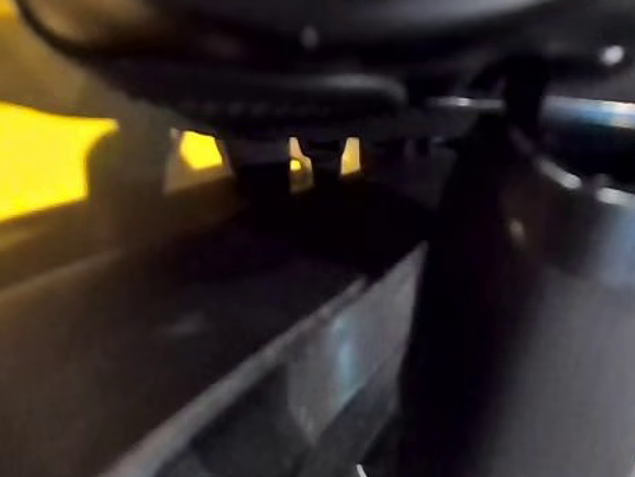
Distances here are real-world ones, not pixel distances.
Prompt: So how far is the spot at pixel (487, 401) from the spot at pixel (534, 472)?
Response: That's roughly 1.2 cm.

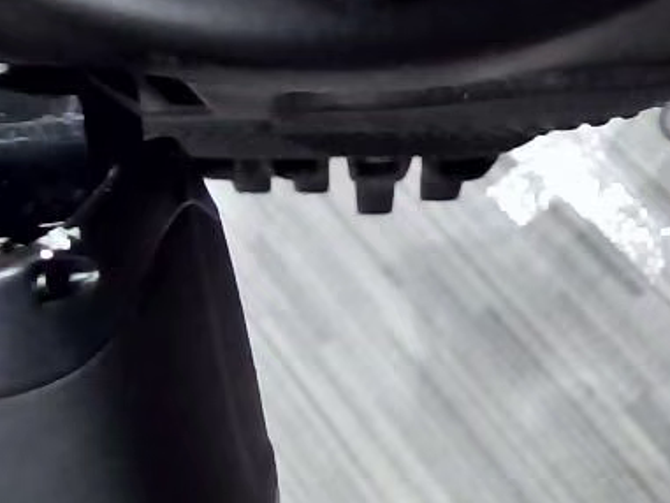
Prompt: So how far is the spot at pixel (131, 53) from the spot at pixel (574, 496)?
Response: That's roughly 81.4 cm.

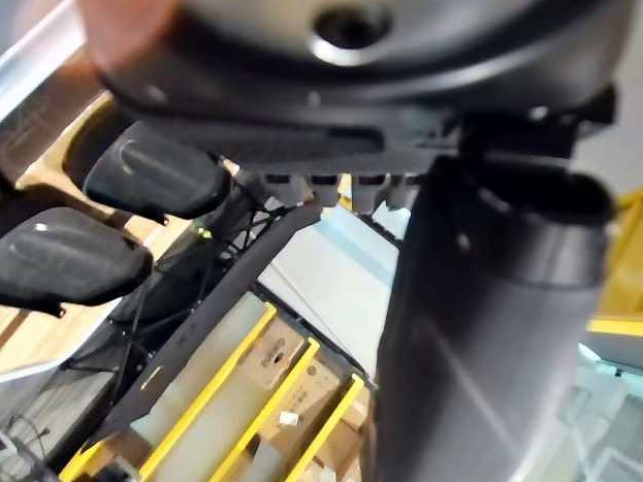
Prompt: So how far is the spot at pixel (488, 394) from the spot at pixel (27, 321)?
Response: That's roughly 63.0 cm.

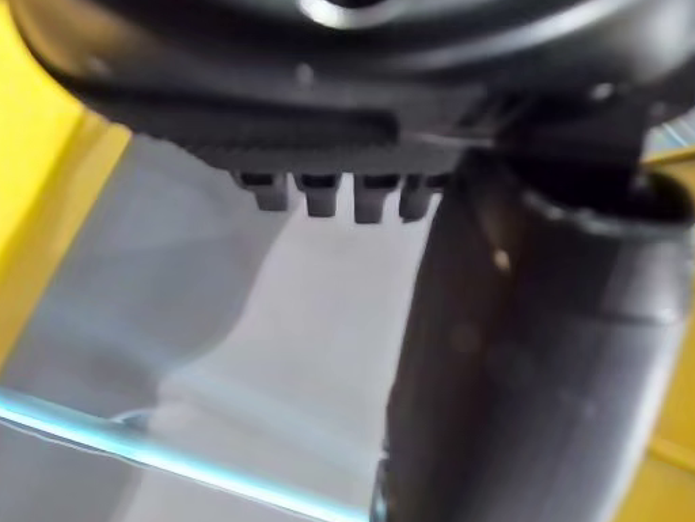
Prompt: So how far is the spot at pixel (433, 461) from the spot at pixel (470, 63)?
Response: That's roughly 5.3 cm.

